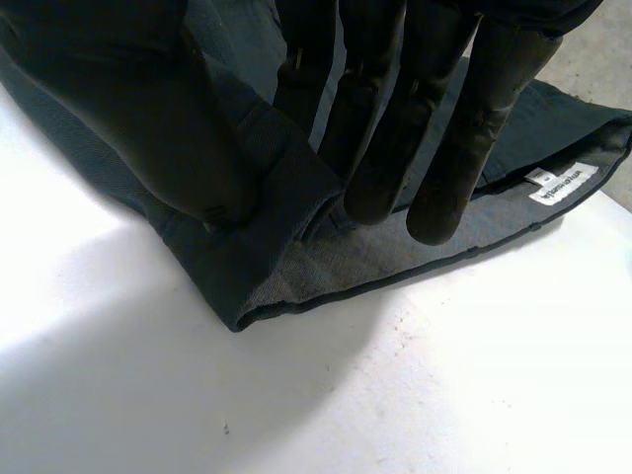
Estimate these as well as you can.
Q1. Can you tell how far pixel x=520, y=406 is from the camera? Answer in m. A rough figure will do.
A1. approximately 0.16 metres

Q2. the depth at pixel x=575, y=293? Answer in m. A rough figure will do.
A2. approximately 0.25 metres

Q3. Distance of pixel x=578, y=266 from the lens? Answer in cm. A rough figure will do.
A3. approximately 29 centimetres

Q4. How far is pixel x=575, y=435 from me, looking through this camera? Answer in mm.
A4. approximately 158 millimetres

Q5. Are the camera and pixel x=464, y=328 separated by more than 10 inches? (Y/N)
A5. N

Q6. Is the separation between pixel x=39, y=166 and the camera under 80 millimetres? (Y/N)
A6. N

